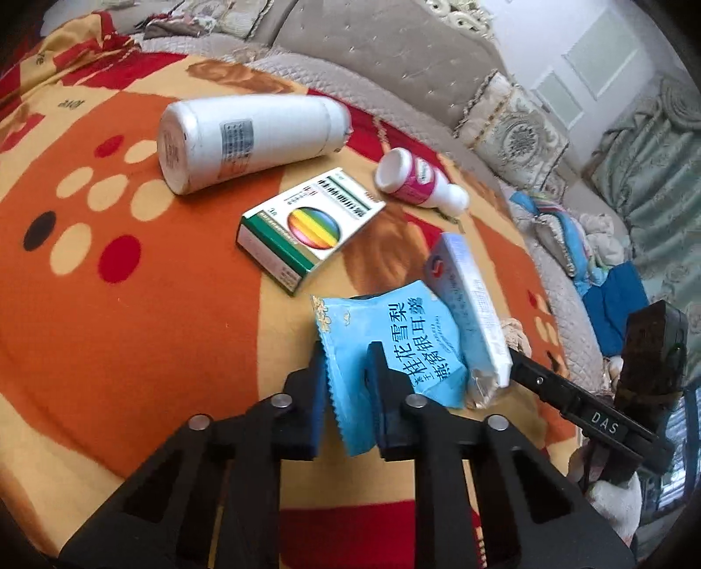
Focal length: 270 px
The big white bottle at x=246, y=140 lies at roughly 14.4 cm from the camera.
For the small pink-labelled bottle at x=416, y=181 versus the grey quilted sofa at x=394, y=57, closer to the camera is the small pink-labelled bottle.
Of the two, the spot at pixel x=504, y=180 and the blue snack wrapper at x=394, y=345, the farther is the spot at pixel x=504, y=180.
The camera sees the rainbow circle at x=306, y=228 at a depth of 15.1 cm.
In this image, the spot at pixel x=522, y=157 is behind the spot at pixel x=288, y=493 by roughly 106.7 cm.
